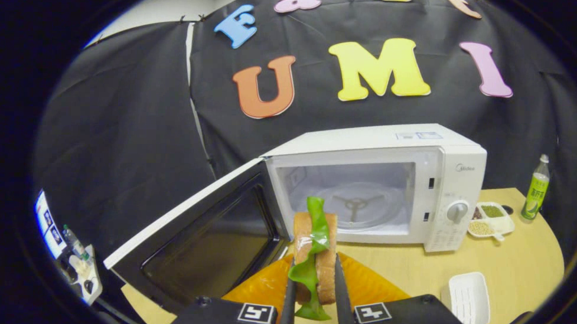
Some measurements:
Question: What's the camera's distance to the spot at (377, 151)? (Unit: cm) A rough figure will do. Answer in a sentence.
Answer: I'd say 29 cm.

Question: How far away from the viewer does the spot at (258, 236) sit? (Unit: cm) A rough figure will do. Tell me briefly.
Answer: Maybe 35 cm.

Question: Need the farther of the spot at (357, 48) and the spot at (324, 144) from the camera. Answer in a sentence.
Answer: It would be the spot at (357, 48).

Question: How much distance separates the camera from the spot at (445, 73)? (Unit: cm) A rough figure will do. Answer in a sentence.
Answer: I'd estimate 44 cm.

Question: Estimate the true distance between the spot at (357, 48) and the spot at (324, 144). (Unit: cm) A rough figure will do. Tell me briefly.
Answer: About 53 cm, straight-line.

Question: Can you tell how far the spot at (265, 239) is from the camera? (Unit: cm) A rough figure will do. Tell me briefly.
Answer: Depth: 37 cm.

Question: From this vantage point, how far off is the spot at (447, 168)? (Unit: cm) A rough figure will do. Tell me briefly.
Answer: About 21 cm.

